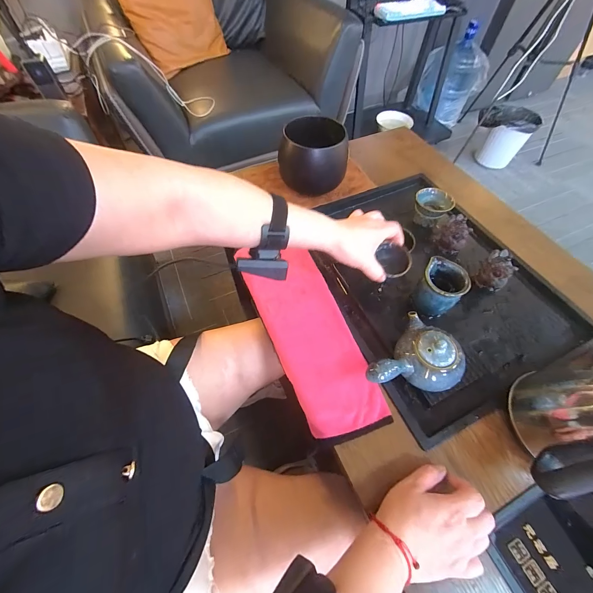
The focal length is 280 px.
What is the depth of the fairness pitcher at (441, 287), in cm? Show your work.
Edge pixels: (455, 262), (428, 317)
Physical span ≈ 10.1 cm
Span in pixels = sqrt((455 - 428)^2 + (317 - 262)^2) = 61 px
Distance = focal length * physical span / span in pixels = 280 * 10.1 / 61 = 46.4 cm
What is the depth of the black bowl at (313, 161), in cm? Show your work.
Edge pixels: (312, 115), (312, 197)
Physical span ≈ 17.0 cm
Span in pixels = 197 - 115 = 82 px
Distance = focal length * physical span / span in pixels = 280 * 17.0 / 82 = 58.0 cm
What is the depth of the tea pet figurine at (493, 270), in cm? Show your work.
Edge pixels: (510, 253), (478, 287)
Physical span ≈ 8.2 cm
Span in pixels = sqrt((510 - 478)^2 + (287 - 253)^2) = 47 px
Distance = focal length * physical span / span in pixels = 280 * 8.2 / 47 = 48.9 cm
